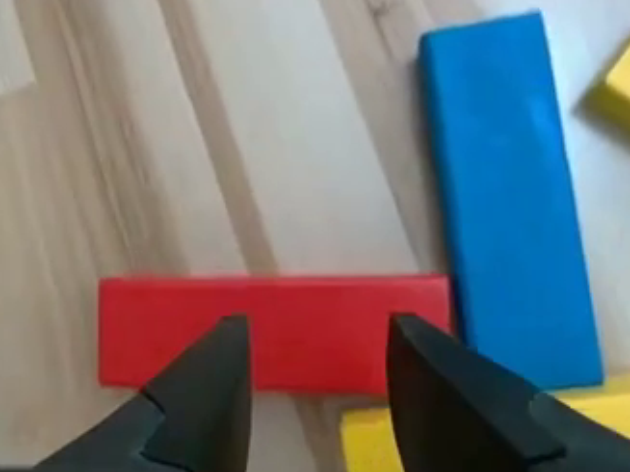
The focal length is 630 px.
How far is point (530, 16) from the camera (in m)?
0.149
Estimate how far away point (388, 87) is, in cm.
16.8
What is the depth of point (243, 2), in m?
0.177
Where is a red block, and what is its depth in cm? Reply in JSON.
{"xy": [276, 334], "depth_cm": 15.5}
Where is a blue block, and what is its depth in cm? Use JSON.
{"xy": [511, 191], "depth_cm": 14.6}
